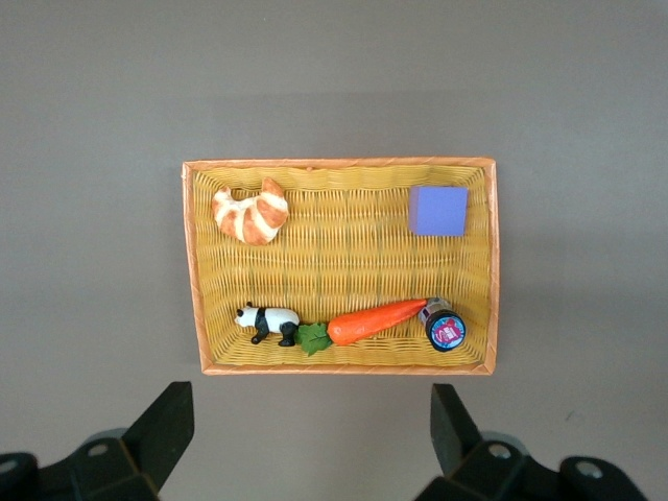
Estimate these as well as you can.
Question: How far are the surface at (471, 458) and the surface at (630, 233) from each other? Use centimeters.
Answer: 60.9 centimeters.

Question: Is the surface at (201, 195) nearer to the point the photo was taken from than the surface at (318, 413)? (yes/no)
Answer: Yes.

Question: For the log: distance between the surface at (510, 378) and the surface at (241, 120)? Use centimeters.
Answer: 54.2 centimeters.

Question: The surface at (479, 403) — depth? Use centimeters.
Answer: 60.8 centimeters.

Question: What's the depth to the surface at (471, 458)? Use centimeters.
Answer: 10.3 centimeters.

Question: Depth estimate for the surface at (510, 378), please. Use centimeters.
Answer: 60.2 centimeters.

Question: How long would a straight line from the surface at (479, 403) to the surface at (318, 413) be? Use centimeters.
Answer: 24.4 centimeters.

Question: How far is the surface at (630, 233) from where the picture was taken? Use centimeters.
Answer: 56.9 centimeters.

